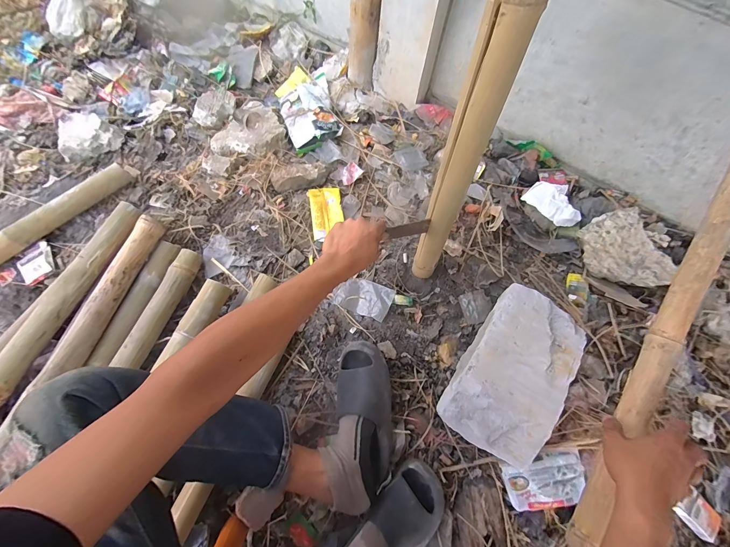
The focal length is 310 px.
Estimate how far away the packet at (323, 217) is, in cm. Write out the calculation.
Endpoints: (315, 188), (323, 240)
Physical size ≈ 14.8 cm
Apparent size = √((323 - 315)² + (240 - 188)²) = 53 px
Depth = focal length · physical size / apparent size = 310 · 14.8 / 53 = 86.6 cm
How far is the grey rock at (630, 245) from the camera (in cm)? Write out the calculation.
Endpoints: (585, 266), (676, 266)
Physical size ≈ 24.0 cm
Apparent size = 676 - 585 = 91 px
Depth = focal length · physical size / apparent size = 310 · 24.0 / 91 = 81.8 cm
